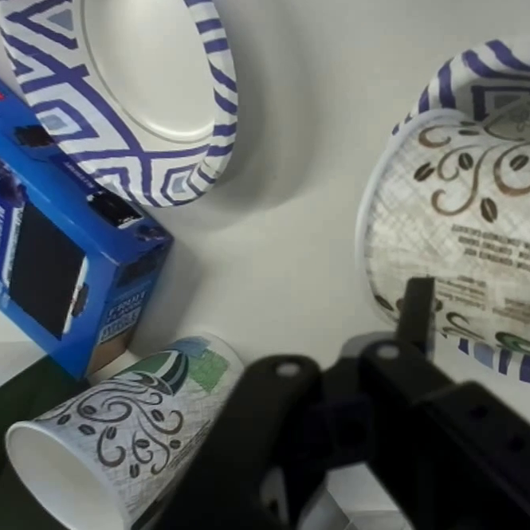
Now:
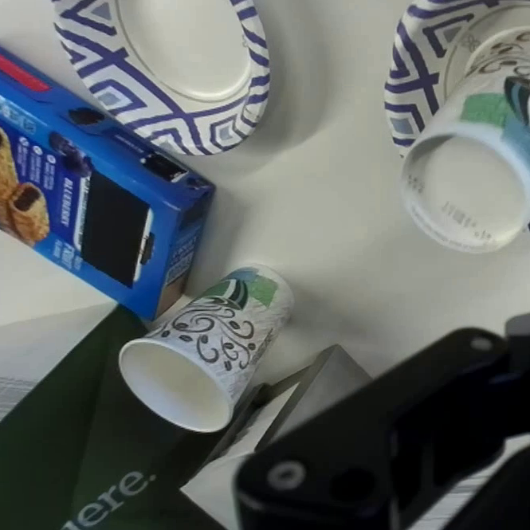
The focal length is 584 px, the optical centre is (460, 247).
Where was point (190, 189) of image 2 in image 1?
[138, 239]
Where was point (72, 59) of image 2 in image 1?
[16, 70]
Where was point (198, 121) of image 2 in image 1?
[155, 163]
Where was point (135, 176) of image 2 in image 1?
[73, 216]
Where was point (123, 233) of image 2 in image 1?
[54, 278]
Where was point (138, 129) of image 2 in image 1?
[81, 163]
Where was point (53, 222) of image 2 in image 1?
out of view
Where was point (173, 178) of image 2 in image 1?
[121, 223]
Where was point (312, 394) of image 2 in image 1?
hidden
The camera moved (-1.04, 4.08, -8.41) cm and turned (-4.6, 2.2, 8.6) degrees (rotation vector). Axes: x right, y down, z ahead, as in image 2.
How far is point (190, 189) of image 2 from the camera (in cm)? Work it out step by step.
In image 1: (138, 239)
Lens distortion: small
Without the rotation = (138, 239) rotated by (4.6, -2.2, -8.6) degrees = (107, 243)
Parallax in x = 107 - 190 = -83 px
Pixels from centre = 107 - 460 = -353 px
Depth = (focal length * move right - pixels from centre * move ahead) / parallax = (584 * (-1.04) - (-353) * (-8.41)) / (-83) = (-607.36 - 2968.73) / (-83) = -3576.09 / (-83) = 43.1 cm
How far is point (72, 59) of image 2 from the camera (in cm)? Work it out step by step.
In image 1: (16, 70)
Lens distortion: small
Without the rotation = (16, 70) rotated by (4.6, -2.2, -8.6) degrees = (-58, 86)
Parallax in x = -58 - 72 = -130 px
Pixels from centre = -58 - 460 = -518 px
Depth = (focal length * move right - pixels from centre * move ahead) / parallax = (584 * (-1.04) - (-518) * (-8.41)) / (-130) = (-607.36 - 4356.38) / (-130) = -4963.74 / (-130) = 38.2 cm
